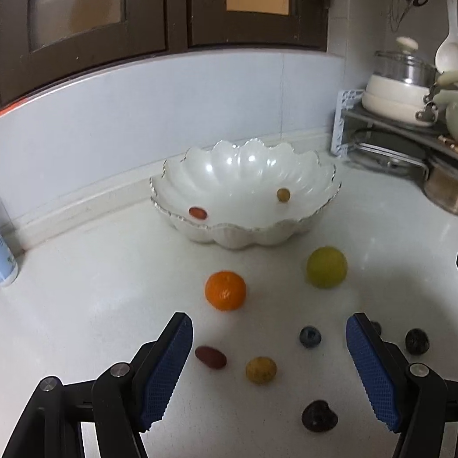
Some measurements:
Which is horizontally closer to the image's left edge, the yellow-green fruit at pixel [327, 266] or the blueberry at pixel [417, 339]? The yellow-green fruit
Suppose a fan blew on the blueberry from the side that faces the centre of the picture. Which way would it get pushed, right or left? Right
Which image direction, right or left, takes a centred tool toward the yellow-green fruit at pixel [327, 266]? Right
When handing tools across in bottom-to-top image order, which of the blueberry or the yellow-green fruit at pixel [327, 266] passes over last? The yellow-green fruit
